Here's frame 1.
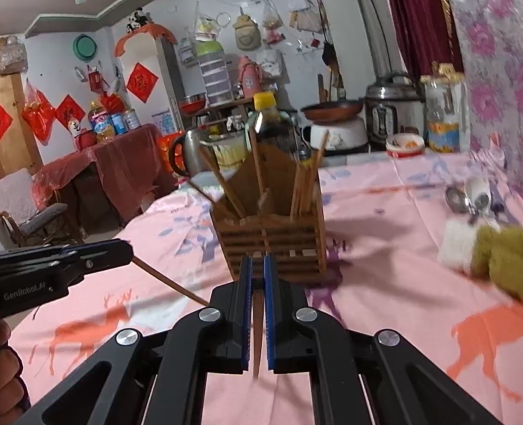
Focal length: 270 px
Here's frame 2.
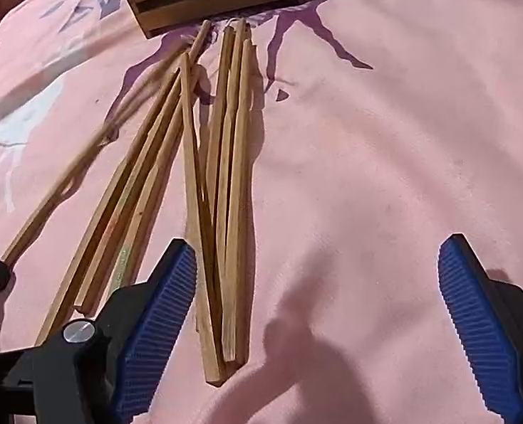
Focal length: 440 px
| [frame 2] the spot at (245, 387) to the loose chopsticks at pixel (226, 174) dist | 0.10 m. |
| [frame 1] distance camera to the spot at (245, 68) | 2.00 m. |
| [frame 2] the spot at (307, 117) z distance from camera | 0.20 m. |
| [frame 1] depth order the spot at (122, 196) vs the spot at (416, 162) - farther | The spot at (122, 196). |
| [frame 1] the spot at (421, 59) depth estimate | 0.78 m. |
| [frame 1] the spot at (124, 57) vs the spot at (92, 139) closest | The spot at (92, 139). |
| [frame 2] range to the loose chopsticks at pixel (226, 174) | 0.20 m. |
